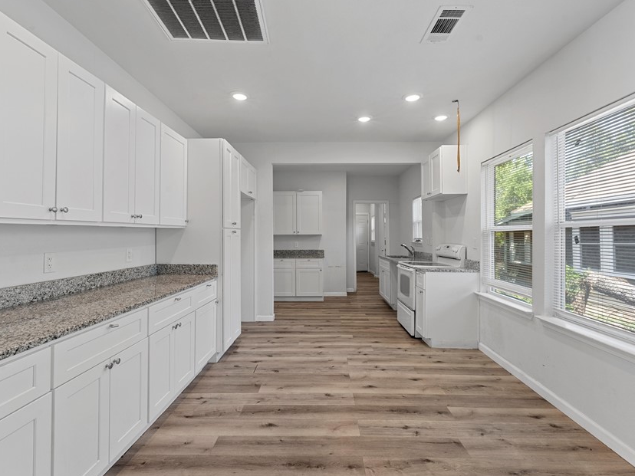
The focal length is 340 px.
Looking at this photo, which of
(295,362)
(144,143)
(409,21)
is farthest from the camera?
(295,362)

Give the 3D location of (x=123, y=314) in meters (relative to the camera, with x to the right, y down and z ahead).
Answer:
(-1.07, 0.42, 1.85)

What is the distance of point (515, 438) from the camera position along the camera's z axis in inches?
86.2

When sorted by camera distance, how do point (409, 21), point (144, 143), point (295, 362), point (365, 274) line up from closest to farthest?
point (409, 21), point (144, 143), point (295, 362), point (365, 274)

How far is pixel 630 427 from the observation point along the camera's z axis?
1.96 meters

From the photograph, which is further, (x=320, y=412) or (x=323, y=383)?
(x=323, y=383)

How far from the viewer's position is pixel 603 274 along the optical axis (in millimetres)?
2277

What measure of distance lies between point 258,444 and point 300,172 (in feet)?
18.1

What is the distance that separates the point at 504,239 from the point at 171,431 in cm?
344

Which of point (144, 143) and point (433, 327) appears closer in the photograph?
point (144, 143)

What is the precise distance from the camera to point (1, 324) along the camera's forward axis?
1.46m

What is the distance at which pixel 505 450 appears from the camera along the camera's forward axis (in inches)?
81.4

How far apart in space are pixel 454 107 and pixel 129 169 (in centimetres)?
326

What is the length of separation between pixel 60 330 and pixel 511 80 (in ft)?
12.2

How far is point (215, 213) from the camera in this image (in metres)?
3.42

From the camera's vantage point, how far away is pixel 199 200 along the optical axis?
3.42 metres

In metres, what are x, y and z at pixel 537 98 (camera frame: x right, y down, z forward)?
(1.83, -1.16, 2.82)

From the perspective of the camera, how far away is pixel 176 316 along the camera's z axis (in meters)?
2.50

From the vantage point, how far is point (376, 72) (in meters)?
2.91

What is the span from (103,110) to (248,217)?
282cm

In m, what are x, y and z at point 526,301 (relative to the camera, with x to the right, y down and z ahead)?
(1.95, 0.59, 3.18)

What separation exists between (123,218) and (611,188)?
3282 mm

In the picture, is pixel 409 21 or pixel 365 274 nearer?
pixel 409 21
